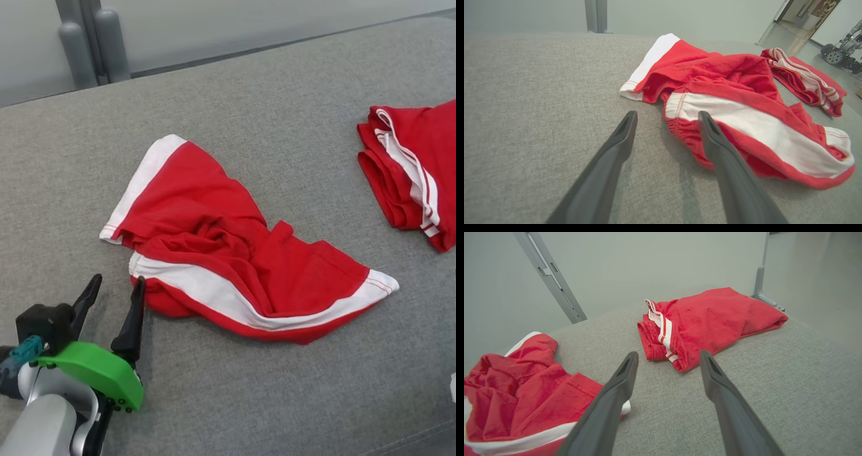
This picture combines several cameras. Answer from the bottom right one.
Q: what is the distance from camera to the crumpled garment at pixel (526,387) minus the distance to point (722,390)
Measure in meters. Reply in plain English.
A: The gap is 0.113 m.
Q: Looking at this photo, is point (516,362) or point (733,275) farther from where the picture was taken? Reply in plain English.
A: It's point (733,275).
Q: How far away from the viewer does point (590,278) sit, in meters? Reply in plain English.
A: 0.649 m, roughly.
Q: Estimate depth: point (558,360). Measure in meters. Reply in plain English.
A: The camera is 0.274 m from point (558,360).
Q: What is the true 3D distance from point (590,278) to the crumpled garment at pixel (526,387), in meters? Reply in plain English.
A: Close to 0.583 m.
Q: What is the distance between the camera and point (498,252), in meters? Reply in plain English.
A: Roughly 0.510 m.
